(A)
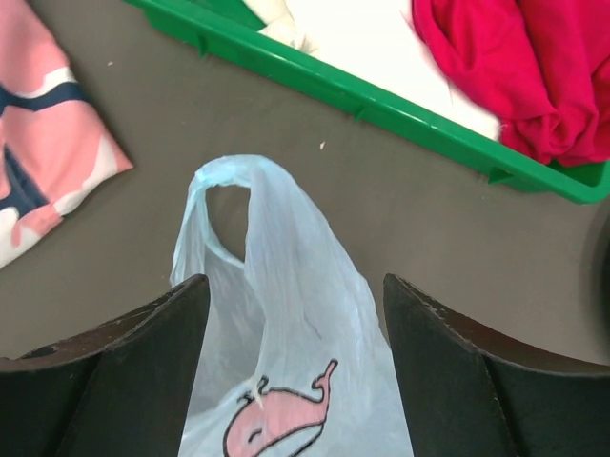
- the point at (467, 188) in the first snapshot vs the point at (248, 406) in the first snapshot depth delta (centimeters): 13.4
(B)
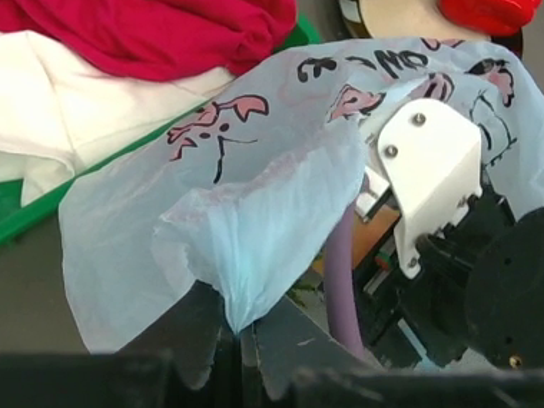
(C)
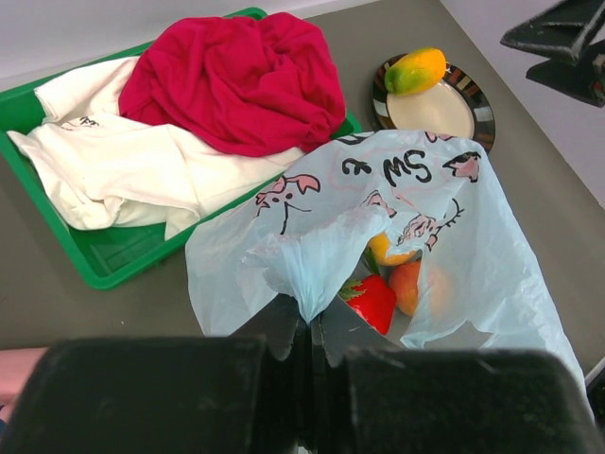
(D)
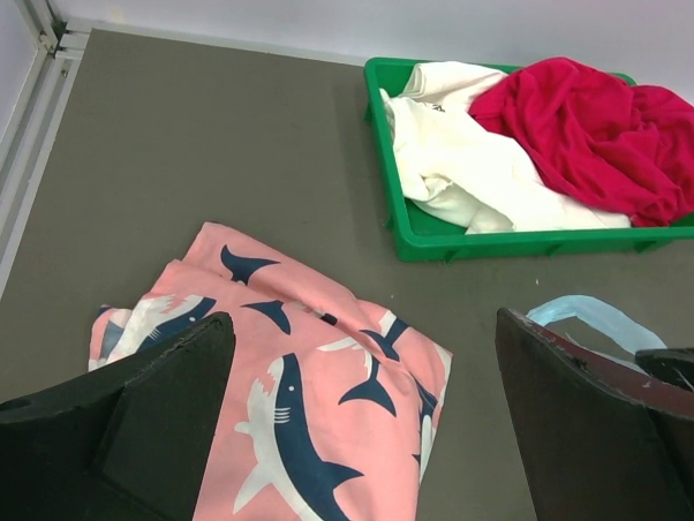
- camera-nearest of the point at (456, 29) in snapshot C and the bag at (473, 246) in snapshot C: bag at (473, 246) in snapshot C
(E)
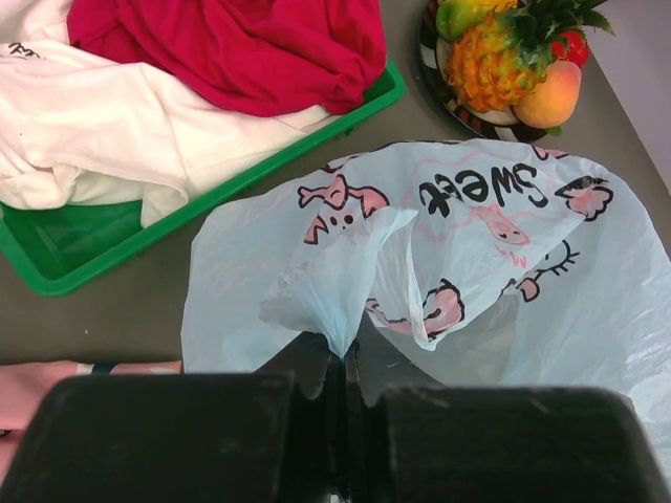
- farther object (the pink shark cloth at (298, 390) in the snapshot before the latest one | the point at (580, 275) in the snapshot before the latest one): point at (580, 275) in the snapshot before the latest one
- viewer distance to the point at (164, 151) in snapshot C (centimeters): 43.3
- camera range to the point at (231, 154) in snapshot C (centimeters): 45.4
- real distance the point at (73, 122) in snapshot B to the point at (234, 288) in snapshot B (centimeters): 37.3
